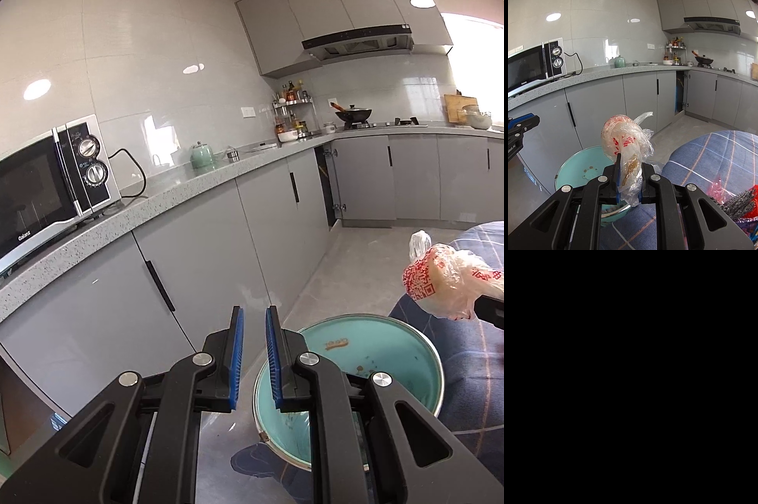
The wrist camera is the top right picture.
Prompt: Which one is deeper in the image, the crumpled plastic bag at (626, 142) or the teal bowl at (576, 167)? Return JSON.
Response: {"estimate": "teal bowl"}

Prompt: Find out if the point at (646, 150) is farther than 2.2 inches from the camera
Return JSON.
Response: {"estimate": true}

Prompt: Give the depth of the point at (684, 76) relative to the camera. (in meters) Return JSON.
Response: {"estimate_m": 1.580}

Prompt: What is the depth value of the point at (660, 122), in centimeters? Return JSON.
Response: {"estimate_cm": 132.0}

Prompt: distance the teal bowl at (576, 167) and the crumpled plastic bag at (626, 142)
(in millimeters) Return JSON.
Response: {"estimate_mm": 279}

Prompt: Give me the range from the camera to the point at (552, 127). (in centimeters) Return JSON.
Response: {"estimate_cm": 54.5}

